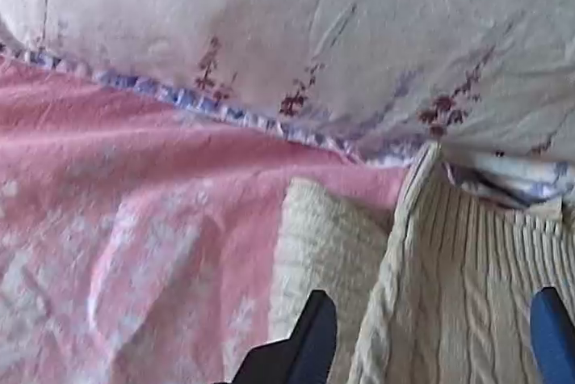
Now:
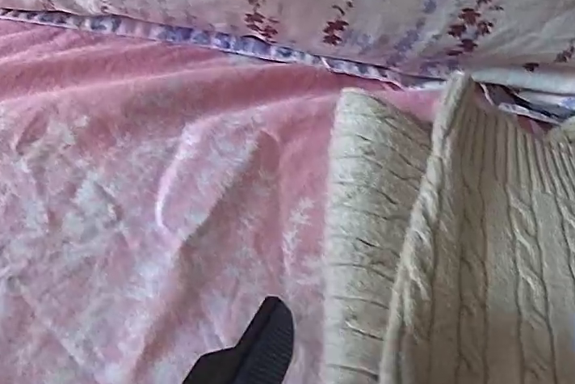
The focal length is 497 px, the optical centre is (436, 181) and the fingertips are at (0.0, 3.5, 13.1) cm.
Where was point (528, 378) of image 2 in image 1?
out of view
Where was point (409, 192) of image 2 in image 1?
[361, 311]
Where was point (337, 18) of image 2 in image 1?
[297, 93]
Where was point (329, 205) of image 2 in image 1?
[273, 316]
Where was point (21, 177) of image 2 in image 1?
out of view
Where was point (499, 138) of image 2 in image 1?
[461, 217]
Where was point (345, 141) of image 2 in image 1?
[293, 245]
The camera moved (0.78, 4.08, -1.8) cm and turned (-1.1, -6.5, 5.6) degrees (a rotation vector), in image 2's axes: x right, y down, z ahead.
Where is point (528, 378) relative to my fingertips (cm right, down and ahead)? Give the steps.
In image 1: out of view, so can't triangulate
Depth by eye ≈ 16.4 cm
Right of the camera ≈ 3.3 cm
Down from the camera ≈ 7.0 cm
From the fingertips = (right, down, depth) - fingertips = (3.3, 7.0, 16.4) - (0.0, 3.5, 13.1) = (3.3, 3.5, 3.3) cm
Is that point where the fingertips would close? no
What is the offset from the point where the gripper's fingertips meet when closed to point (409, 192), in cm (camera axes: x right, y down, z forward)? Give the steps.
In image 1: (361, 311)
Lens distortion: small
With the camera's turn undone = (361, 311) rotated by (1.1, 6.5, -5.6) degrees = (430, 304)
Shift in y = 304 - 192 = 112 px
Pixels from centre = 304 - 181 = 123 px
Depth = (focal length × move down - pixels from centre × move ahead) / shift = (497 × 4.08 - 123 × (-1.8)) / 112 = (2027.76 - (-221.4)) / 112 = 2249.16 / 112 = 20.1 cm
Right of the camera = (x - centre x) × depth / focal length = (409 - 436) × 20.1 / 497 = -1.1 cm
Down from the camera = (y - centre y) × depth / focal length = (192 - 181) × 20.1 / 497 = 0.4 cm
From the fingertips = (right, down, depth) - fingertips = (-1.1, 0.4, 20.1) - (0.0, 3.5, 13.1) = (-1.1, -3.1, 7.0) cm
Is that point where the fingertips would close? no
